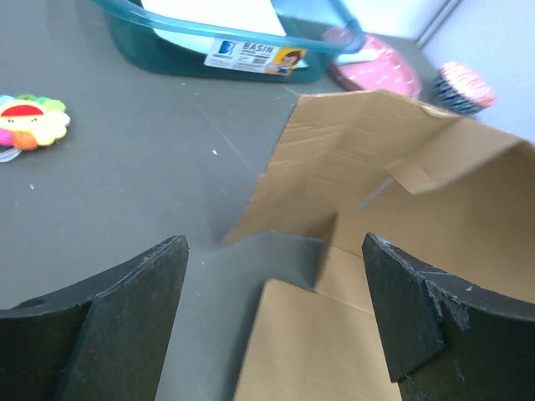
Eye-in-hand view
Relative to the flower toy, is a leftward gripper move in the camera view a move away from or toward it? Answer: Toward
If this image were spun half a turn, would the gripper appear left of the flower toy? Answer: Yes
